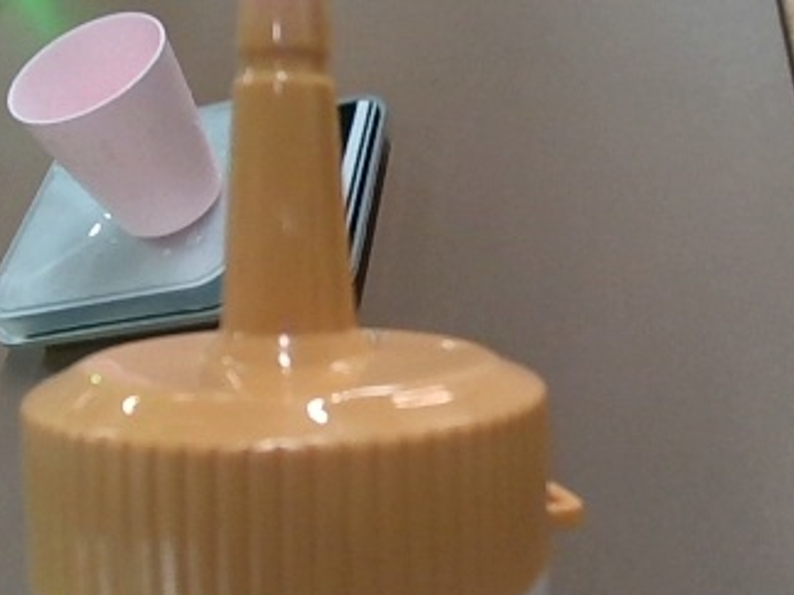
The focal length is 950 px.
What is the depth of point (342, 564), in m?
0.078
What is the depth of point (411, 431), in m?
0.080
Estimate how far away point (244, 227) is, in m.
0.093
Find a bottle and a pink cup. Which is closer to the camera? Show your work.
Bottle: at (293, 507), depth ≈ 7.6 cm
Pink cup: at (126, 156), depth ≈ 41.2 cm
Comparison: 7.6 < 41.2
Closer to the camera: bottle
